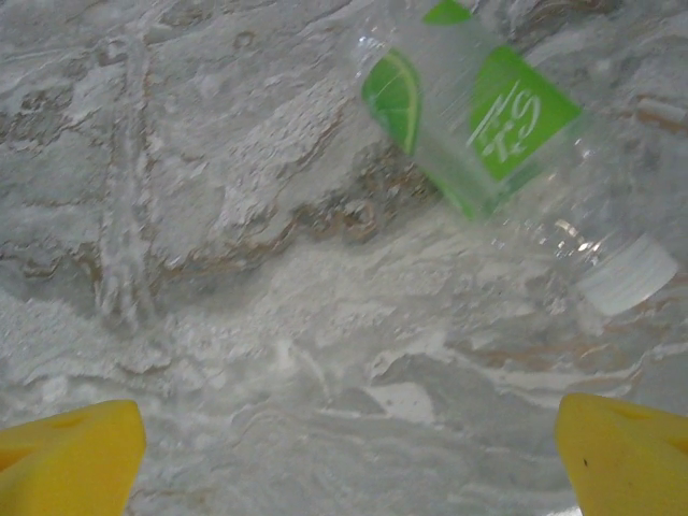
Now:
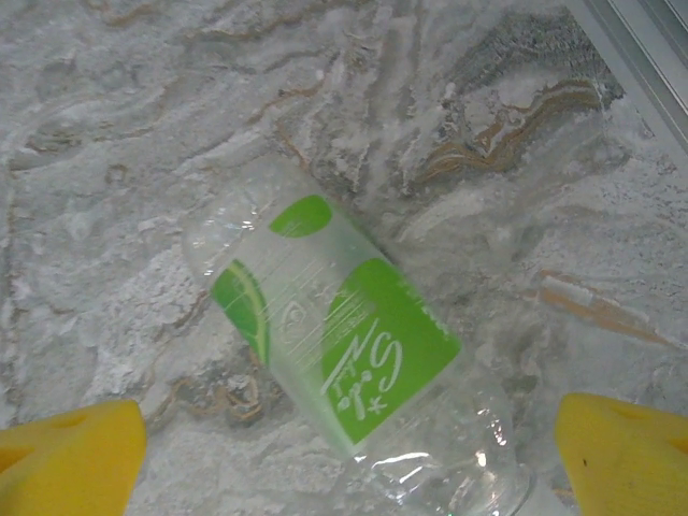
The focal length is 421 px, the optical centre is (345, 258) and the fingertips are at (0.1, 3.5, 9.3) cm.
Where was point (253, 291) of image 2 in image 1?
[407, 71]
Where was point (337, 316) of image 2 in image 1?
[483, 82]
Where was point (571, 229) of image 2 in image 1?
[668, 57]
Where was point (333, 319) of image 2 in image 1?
[480, 84]
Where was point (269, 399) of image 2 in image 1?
[383, 219]
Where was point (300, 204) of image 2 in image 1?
[445, 4]
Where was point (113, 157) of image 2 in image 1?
[241, 25]
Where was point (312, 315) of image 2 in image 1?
[461, 83]
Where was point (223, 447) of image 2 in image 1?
[339, 262]
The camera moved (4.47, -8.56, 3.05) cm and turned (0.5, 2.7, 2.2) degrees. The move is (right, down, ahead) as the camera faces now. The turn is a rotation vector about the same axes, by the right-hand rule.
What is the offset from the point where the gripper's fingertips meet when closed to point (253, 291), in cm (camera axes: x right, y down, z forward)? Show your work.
In image 1: (407, 71)
Lens distortion: small
Corrected for the turn = (407, 71) rotated by (-0.5, -2.7, -2.2) degrees = (380, 75)
Parallax in y = 75 - 291 = -216 px
Pixels from centre = 75 - 258 = -183 px
Depth = (focal length * move down - pixels from centre * move ahead) / parallax = (421 * (-8.56) - (-183) * 3.05) / (-216) = (-3603.76 - (-558.15)) / (-216) = -3045.61 / (-216) = 14.1 cm
Right of the camera = (x - centre x) * depth / focal length = (253 - 345) * 14.1 / 421 = -3.1 cm
Down from the camera = (y - centre y) * depth / focal length = (291 - 258) * 14.1 / 421 = 1.1 cm
From the fingertips = (right, down, depth) - fingertips = (-3.1, 1.1, 14.1) - (0.1, 3.5, 9.3) = (-3.2, -2.4, 4.8) cm
If I closed now, would that point be between the fingertips? no
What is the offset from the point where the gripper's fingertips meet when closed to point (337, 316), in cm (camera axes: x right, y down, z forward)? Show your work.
In image 1: (483, 82)
Lens distortion: small
Corrected for the turn = (483, 82) rotated by (-0.5, -2.7, -2.2) degrees = (454, 84)
Parallax in y = 84 - 316 = -232 px
Pixels from centre = 84 - 258 = -174 px
Depth = (focal length * move down - pixels from centre * move ahead) / parallax = (421 * (-8.56) - (-174) * 3.05) / (-232) = (-3603.76 - (-530.7)) / (-232) = -3073.06 / (-232) = 13.2 cm
Right of the camera = (x - centre x) * depth / focal length = (337 - 345) * 13.2 / 421 = -0.3 cm
Down from the camera = (y - centre y) * depth / focal length = (316 - 258) * 13.2 / 421 = 1.8 cm
From the fingertips = (right, down, depth) - fingertips = (-0.3, 1.8, 13.2) - (0.1, 3.5, 9.3) = (-0.4, -1.7, 3.9) cm
If I closed now, would that point be between the fingertips? no
